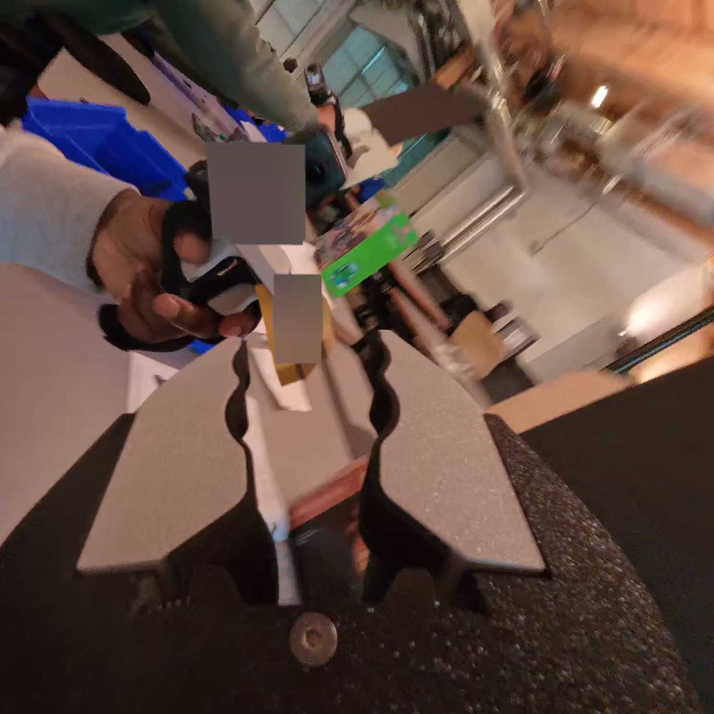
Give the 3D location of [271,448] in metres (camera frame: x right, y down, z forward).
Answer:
(-0.114, 0.120, 0.492)

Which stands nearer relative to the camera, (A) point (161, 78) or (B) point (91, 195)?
(B) point (91, 195)

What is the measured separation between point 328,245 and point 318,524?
81.0 centimetres

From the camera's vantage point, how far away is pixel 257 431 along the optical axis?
1.601 feet

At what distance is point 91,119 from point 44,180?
0.285 metres

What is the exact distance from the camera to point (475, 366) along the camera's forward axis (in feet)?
7.263

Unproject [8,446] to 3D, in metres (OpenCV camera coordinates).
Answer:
(-0.247, 0.063, 0.247)

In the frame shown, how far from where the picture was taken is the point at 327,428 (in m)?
0.647

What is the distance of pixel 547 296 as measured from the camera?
530.3cm

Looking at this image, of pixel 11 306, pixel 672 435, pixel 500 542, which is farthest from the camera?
pixel 672 435

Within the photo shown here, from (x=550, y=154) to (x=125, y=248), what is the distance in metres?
5.894

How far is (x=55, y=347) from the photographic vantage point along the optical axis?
32.0 centimetres

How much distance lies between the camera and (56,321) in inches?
13.29

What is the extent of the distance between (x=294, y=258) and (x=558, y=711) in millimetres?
858

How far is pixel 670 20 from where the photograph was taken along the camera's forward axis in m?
3.505

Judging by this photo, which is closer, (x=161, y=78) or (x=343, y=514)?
(x=343, y=514)

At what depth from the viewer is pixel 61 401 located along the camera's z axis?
0.297m

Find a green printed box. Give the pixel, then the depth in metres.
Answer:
(369, 248), 0.976 metres
